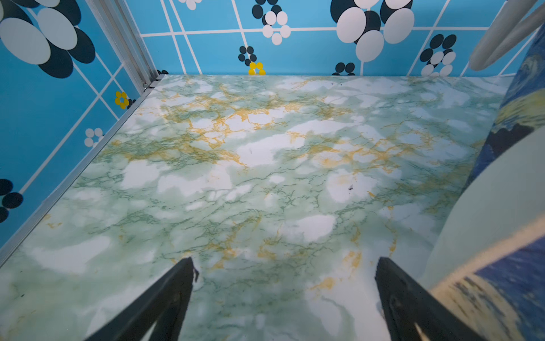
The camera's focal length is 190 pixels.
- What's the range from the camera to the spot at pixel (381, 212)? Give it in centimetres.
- roughly 19.6 cm
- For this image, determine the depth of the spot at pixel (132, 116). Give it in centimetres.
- roughly 29.7 cm
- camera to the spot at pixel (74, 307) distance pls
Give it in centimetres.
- roughly 14.4 cm
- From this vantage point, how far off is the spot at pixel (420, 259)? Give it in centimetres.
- roughly 16.8 cm
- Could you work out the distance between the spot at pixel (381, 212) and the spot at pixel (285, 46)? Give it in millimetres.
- roughly 352 mm
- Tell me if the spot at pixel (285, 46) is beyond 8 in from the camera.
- yep
